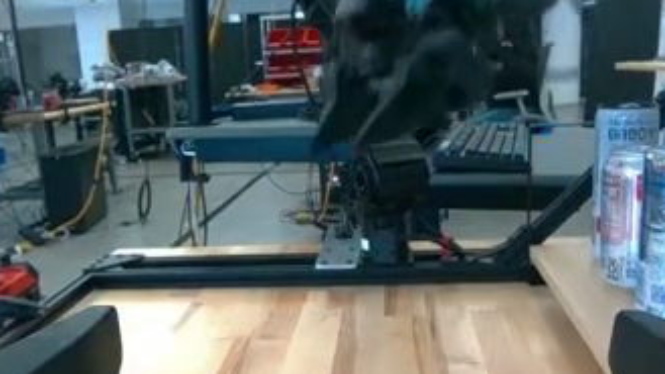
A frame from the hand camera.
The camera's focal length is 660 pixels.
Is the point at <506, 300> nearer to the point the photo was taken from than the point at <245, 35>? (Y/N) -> Y
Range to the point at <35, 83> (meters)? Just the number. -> 5.01
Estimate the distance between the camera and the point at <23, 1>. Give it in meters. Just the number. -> 5.00
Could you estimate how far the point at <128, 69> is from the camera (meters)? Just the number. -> 5.03
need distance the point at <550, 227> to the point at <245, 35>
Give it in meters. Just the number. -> 4.01
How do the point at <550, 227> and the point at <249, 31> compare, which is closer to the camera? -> point at <550, 227>
